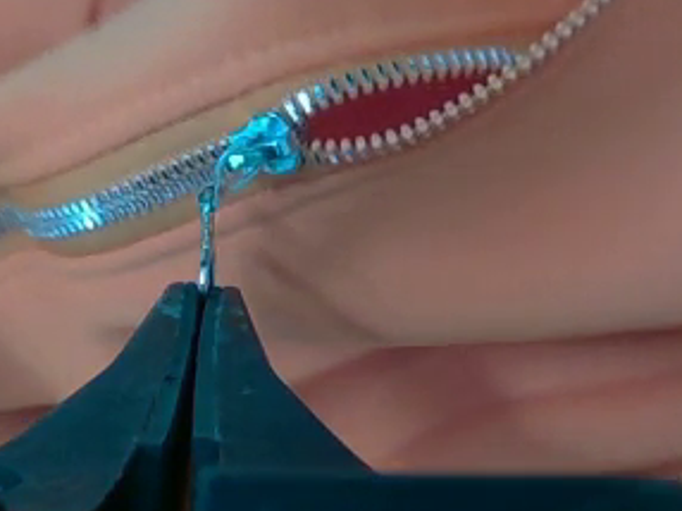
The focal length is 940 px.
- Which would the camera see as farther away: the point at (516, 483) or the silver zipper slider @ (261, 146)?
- the silver zipper slider @ (261, 146)
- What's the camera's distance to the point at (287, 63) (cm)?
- 16.6 cm
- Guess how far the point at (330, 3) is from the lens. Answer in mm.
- 171 mm
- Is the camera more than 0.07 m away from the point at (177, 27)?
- yes
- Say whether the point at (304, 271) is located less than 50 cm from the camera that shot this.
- yes
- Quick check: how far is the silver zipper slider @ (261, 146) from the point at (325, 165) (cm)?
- 1.6 cm
